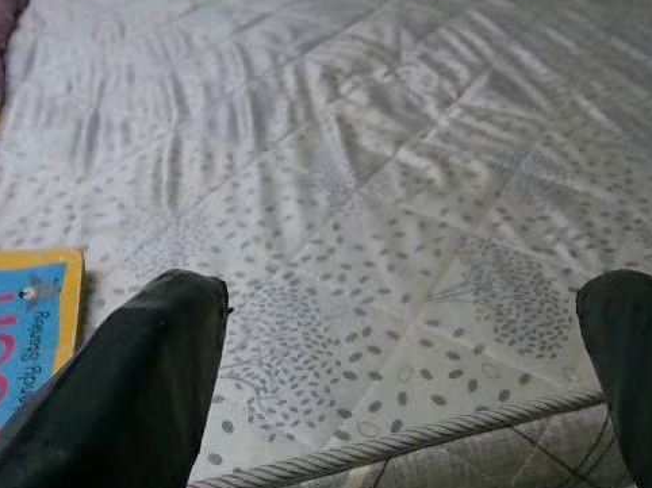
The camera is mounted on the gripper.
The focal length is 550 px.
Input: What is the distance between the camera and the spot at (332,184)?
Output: 44.5 centimetres
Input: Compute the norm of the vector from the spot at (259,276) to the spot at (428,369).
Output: 12.8 centimetres
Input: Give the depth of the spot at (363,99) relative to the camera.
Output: 55.3 centimetres
